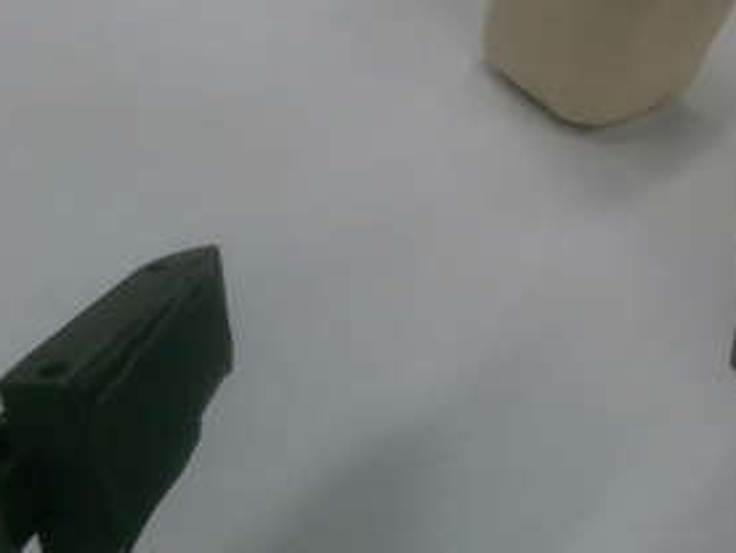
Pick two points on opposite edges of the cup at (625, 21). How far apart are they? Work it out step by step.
Real size ≈ 9.7 cm
Endpoints: (487, 21), (724, 21)
Apparent size = 724 − 487 = 237 px
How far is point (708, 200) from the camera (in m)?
0.23
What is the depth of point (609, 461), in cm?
15.1
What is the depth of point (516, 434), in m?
0.15
